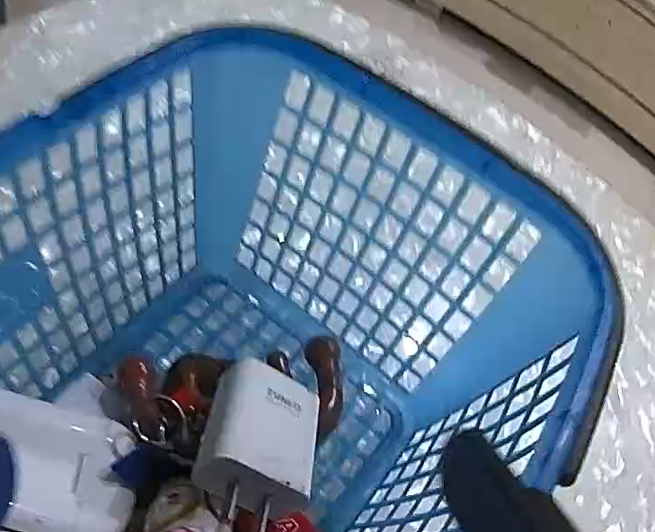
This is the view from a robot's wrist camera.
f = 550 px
Prompt: How big is the depth gap between the spot at pixel column 128, row 48 and the spot at pixel column 304, row 129?
Response: Roughly 16.8 centimetres

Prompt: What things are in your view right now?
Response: I can see a blue plastic basket holding a white plug-in charger, another white object, some shiny reddish-brown items and a metal ring, with bubble wrap underneath and a dark gripper finger at the edge.

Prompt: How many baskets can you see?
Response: Just one.

Prompt: Would you say the blue plastic basket at pixel column 405, row 243 or the spot at pixel column 257, row 433 is farther from the camera?
Response: The blue plastic basket

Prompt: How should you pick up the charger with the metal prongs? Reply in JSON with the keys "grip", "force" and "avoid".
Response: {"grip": "opposite sides of the plastic body", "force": "gentle but firm", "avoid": "bending the metal prongs"}

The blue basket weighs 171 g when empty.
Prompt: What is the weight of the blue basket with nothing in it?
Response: 171 g.

